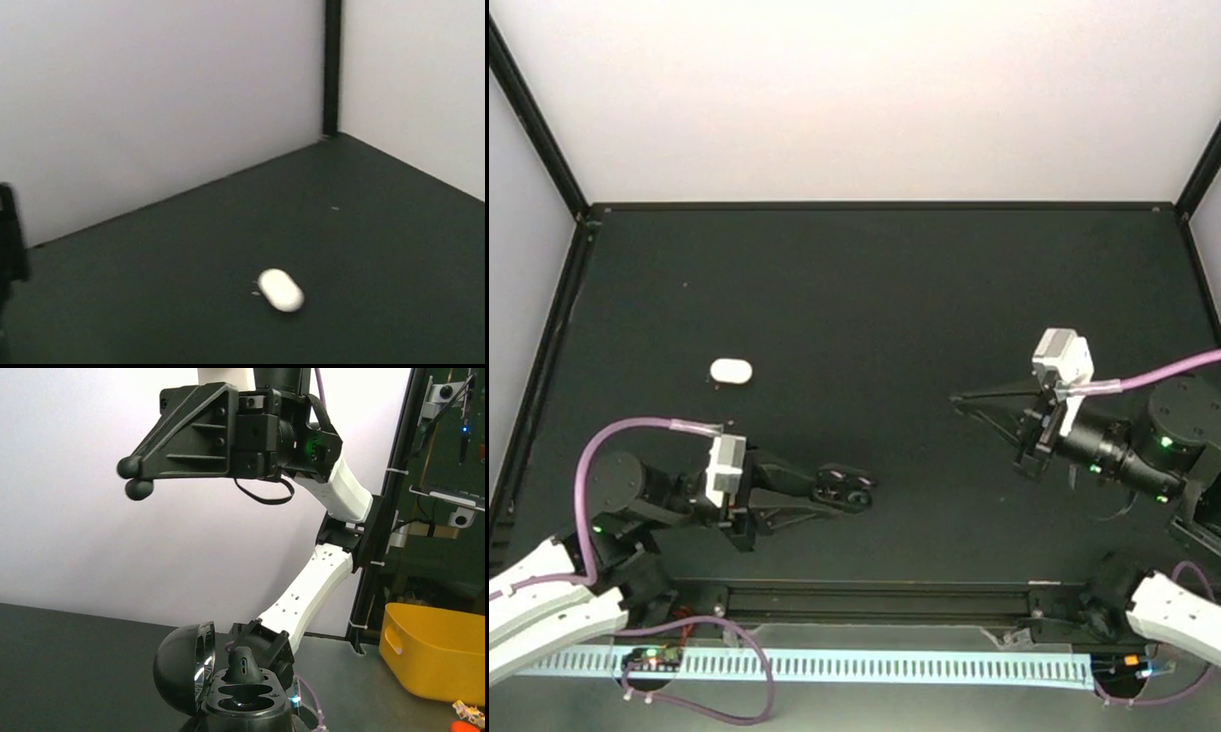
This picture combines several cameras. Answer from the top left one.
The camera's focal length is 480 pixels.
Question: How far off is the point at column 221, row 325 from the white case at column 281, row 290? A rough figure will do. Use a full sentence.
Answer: The straight-line distance between the white case at column 281, row 290 and the point at column 221, row 325 is 3 in.

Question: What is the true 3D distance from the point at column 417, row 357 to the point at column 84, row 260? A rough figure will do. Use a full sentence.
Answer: The point at column 417, row 357 and the point at column 84, row 260 sit about 18 in from each other.

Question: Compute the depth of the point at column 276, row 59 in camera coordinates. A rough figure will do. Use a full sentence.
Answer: The image puts the point at column 276, row 59 at a depth of 36 in.

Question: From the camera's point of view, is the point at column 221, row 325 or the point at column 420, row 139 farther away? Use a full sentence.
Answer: Looking at the point at column 420, row 139 and the point at column 221, row 325, the one further back is the point at column 420, row 139.

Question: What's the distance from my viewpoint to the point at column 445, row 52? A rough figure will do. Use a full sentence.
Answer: The camera sees the point at column 445, row 52 at a depth of 30 in.

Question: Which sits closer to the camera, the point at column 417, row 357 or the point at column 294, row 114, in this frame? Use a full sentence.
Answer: Of the two, the point at column 417, row 357 and the point at column 294, row 114, the one nearest the camera is the point at column 417, row 357.

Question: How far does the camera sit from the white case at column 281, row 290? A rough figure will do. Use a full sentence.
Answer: From the lens, the white case at column 281, row 290 is about 24 in away.

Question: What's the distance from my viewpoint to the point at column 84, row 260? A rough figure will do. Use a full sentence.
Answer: From the look of it, the point at column 84, row 260 is 28 in from the camera.

